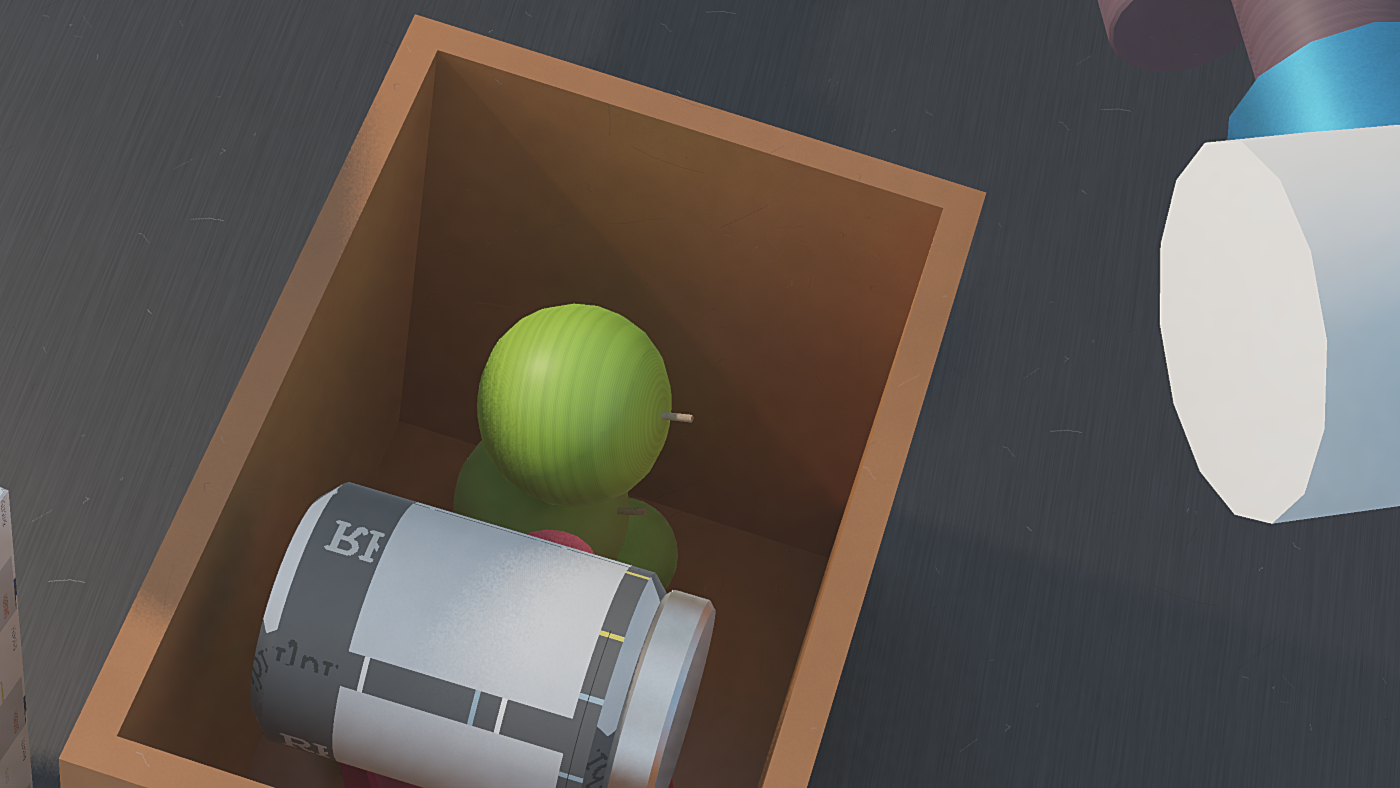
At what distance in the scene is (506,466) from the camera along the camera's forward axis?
993 mm

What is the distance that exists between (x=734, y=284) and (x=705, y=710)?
170 millimetres

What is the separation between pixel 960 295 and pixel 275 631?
18.30 inches

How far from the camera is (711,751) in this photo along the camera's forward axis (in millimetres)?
1118

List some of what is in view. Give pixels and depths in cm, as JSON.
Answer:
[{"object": "jar", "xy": [473, 652], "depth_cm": 86.9}]

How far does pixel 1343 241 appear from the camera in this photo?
0.774 meters

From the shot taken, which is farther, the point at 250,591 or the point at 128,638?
the point at 250,591

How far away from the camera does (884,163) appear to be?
1.007m

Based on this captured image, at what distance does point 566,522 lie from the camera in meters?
1.032

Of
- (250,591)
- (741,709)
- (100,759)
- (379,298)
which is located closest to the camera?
(100,759)

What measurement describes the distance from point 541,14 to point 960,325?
0.233 m

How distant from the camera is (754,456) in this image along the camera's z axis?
113.6 cm

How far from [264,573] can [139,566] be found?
0.499 ft

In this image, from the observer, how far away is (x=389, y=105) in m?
0.991

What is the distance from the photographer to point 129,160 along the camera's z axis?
124.2 cm

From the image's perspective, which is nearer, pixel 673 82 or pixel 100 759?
pixel 100 759

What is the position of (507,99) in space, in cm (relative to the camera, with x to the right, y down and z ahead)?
(-6.5, -9.9, 101.8)

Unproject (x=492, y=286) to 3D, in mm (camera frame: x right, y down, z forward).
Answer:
(-75, -39, 1100)
